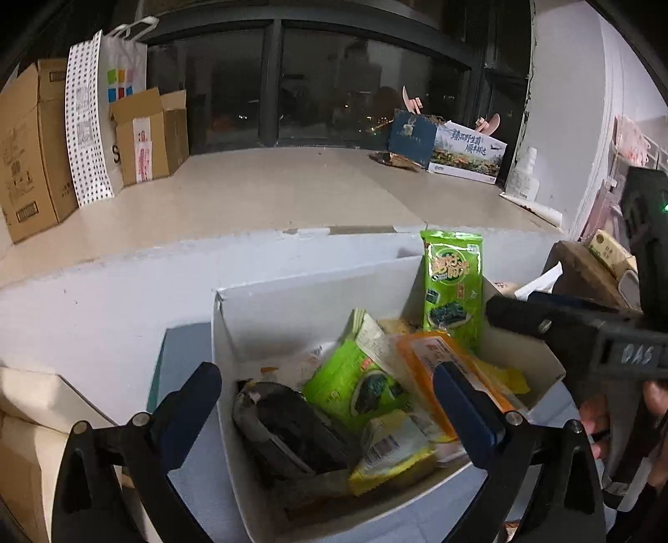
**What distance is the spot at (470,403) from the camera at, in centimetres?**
7.5

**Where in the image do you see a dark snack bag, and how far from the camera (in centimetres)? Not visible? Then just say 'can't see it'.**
(288,430), 14.0 cm

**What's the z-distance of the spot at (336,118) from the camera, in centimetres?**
68.1

